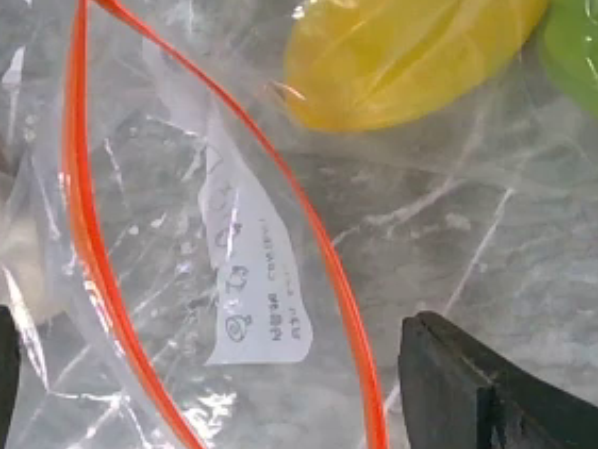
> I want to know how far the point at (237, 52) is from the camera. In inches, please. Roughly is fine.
Its depth is about 13 in.
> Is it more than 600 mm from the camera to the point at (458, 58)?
nope
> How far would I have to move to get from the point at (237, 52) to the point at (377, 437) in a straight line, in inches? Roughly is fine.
I get 6 in.
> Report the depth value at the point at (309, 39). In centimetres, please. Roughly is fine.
It's 28 cm away.
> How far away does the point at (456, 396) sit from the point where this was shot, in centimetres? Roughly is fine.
It's about 11 cm away.
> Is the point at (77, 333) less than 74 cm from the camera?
yep
